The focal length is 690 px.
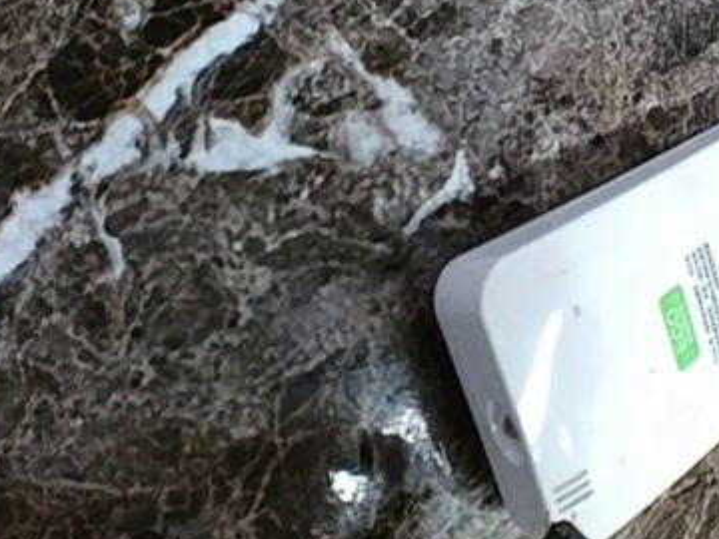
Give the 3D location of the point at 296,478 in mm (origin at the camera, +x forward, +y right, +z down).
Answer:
(111, -10, 35)

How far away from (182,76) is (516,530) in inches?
4.03

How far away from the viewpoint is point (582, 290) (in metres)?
0.106

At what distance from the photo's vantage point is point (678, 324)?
11.4 centimetres

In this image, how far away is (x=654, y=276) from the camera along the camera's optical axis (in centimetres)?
11.1

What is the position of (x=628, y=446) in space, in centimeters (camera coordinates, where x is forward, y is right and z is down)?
(11.0, 4.6, 3.1)

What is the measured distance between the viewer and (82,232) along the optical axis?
9.9 cm

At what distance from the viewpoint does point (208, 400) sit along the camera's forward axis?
10.6cm

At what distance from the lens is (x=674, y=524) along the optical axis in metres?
0.139

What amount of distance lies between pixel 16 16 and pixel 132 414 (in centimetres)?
6.6

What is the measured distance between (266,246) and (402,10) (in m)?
0.049

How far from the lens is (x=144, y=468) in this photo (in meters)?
0.102

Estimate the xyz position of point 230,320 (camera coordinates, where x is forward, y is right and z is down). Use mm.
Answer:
(107, -20, 8)

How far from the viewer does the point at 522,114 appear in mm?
125

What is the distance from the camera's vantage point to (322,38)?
112mm

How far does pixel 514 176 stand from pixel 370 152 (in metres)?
0.029

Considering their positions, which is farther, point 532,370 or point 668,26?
point 668,26

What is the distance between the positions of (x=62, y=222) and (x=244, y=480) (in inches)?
1.97

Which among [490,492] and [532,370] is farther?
[490,492]

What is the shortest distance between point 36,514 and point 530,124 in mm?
111

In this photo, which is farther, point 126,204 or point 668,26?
point 668,26
